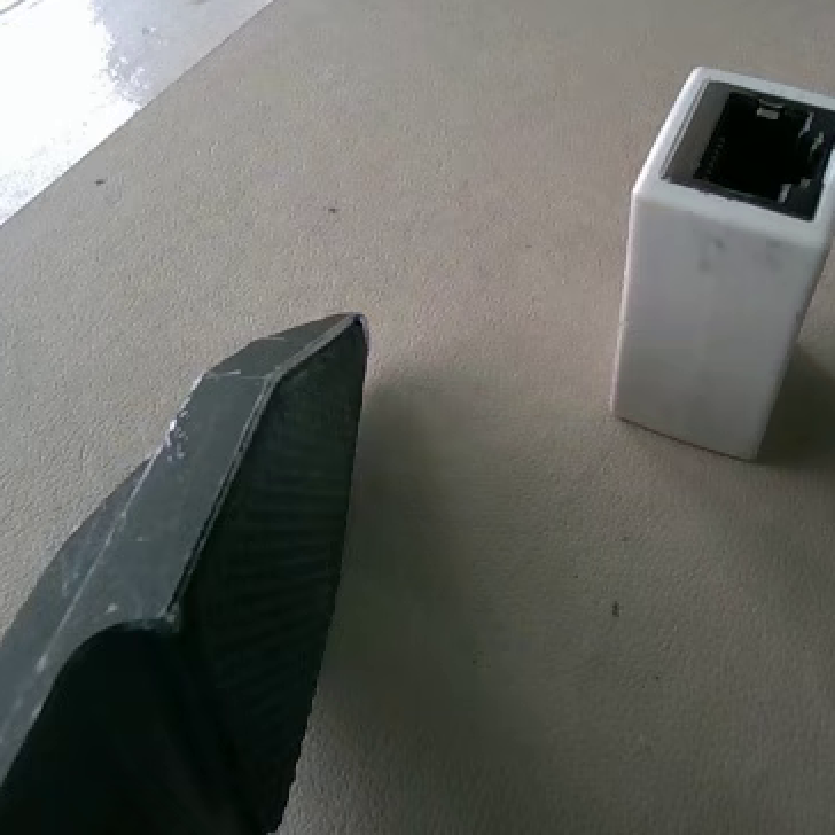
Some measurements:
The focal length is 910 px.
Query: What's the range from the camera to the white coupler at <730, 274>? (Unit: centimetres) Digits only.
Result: 8.1
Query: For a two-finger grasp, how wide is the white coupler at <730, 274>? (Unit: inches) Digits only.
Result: 0.7
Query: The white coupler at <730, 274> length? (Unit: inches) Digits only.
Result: 1.5
